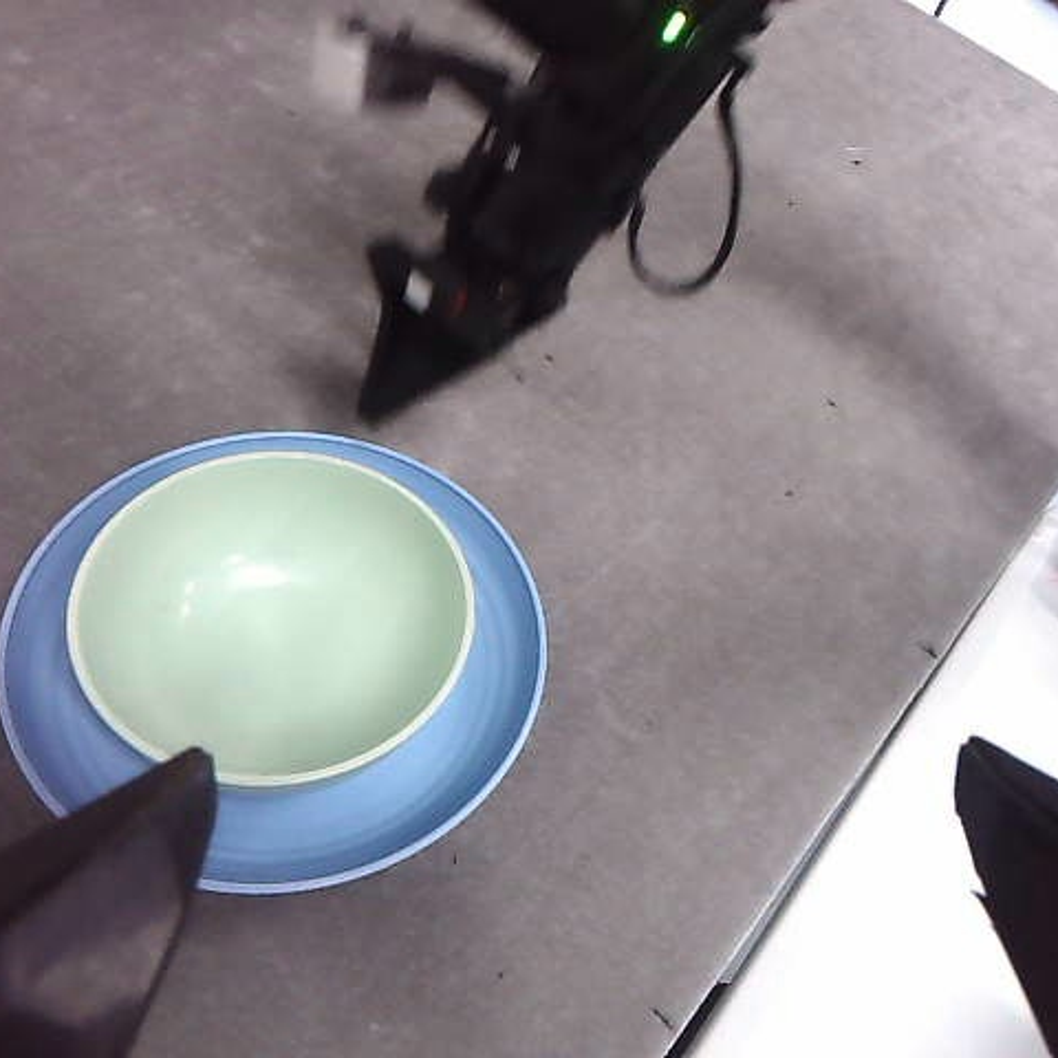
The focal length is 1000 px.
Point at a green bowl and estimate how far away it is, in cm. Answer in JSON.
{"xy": [270, 611], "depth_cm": 37.0}
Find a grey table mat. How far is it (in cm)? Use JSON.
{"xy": [794, 441], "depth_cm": 54.4}
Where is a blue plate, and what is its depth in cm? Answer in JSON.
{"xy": [474, 715], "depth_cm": 34.9}
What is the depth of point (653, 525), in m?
0.486
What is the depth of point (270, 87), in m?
0.627
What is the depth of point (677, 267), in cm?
61.2
